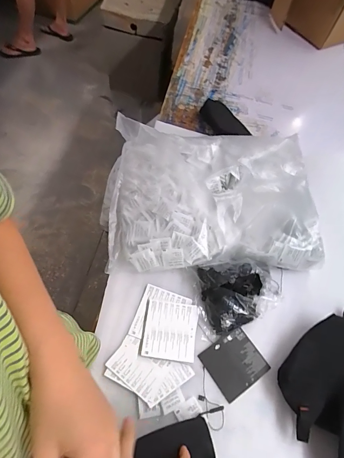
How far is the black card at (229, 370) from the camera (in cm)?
52.6
